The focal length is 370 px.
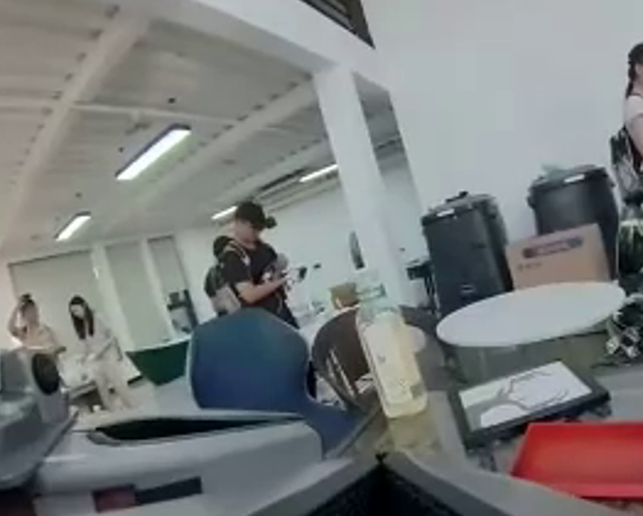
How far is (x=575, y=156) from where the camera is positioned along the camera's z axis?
262.3cm

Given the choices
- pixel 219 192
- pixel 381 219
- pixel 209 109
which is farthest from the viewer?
pixel 219 192

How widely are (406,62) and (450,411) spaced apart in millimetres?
3570

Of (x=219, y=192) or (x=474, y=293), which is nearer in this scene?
(x=474, y=293)

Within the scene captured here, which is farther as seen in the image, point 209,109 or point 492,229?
point 209,109

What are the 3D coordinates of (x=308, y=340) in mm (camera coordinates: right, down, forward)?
(-56, 312, 1401)

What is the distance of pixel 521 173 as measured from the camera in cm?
290.5

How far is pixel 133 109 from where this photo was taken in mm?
2666

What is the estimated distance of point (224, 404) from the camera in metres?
1.168

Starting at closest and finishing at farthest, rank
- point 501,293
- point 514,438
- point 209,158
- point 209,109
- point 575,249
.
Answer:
point 514,438
point 575,249
point 501,293
point 209,109
point 209,158

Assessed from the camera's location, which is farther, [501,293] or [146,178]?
[146,178]

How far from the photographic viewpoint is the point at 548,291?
0.968m

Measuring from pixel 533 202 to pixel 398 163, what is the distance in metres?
3.515

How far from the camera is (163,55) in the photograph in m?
2.432

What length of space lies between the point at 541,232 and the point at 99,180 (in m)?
4.689

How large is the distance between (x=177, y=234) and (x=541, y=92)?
6.360m

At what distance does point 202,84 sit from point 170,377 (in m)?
4.495

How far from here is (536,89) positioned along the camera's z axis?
106.42 inches

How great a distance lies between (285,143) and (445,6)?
2.755m

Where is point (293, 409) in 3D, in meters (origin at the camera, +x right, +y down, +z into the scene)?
(-0.113, 0.541, 1.289)

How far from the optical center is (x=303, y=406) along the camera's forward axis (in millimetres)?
1310

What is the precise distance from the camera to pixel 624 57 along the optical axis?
223.0 centimetres

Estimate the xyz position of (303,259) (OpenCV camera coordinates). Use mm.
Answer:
(-347, 20, 6941)
